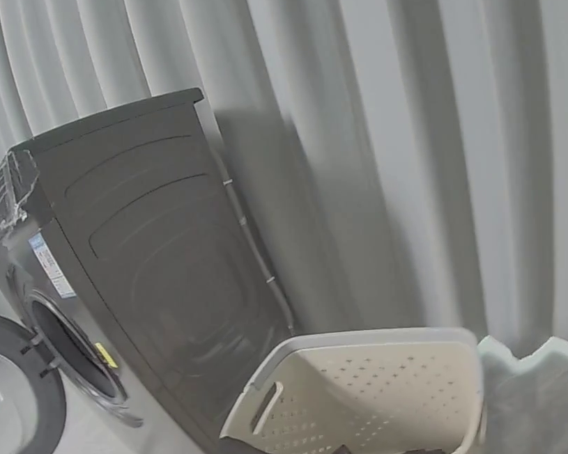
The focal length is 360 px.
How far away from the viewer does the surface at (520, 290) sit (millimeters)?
approx. 698 millimeters

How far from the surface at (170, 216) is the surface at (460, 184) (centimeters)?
approx. 60.8 centimeters

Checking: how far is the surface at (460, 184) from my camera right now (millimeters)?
approx. 755 millimeters

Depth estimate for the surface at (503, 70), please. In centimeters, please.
approx. 58.0 centimeters

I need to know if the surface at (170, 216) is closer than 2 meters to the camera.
yes

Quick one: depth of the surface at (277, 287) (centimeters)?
approx. 103.9 centimeters

